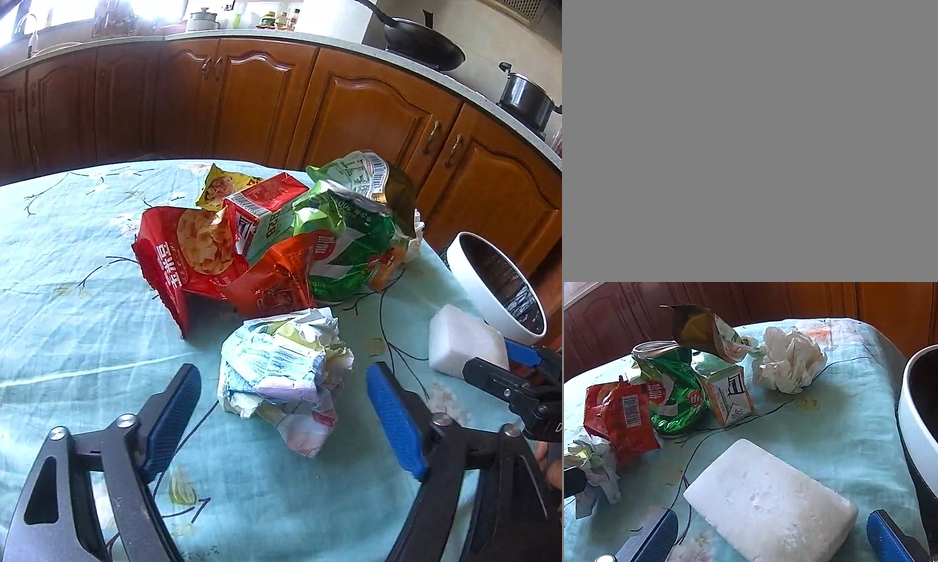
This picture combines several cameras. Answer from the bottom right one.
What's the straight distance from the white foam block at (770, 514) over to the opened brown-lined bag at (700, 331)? I'd say 142 mm.
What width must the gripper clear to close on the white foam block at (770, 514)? It's about 47 mm across.
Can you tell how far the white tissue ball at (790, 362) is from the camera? Close to 188 mm.
